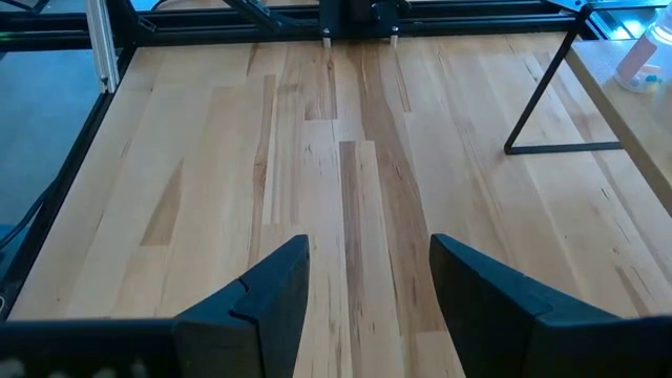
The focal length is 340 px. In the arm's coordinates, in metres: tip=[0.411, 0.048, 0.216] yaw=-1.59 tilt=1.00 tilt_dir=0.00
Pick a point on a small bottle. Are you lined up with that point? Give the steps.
Small bottle: pixel (645, 67)
Spot straight below the gripper: (360, 368)
Error right in the image ≈ 0.214 m
Error up in the image ≈ 0.174 m
Image right, in the arm's axes = (cos(yaw), sin(yaw)) = (cos(-1.59), sin(-1.59)) = (-0.019, -1.000)
Image up, in the arm's axes = (-sin(yaw), cos(yaw)) = (1.000, -0.019)
Move = error right × image right + error up × image up = 0.214 × (-0.019, -1.000) + 0.174 × (1.000, -0.019) = (0.170, -0.217) m
Goal = tip + move = (0.411, 0.048) + (0.170, -0.217) = (0.581, -0.169) m
Length of the move = √(0.170² + (-0.217)²) = 0.276 m
Lined up (within 0.02 m)? 0.276 ≥ 0.02, so no
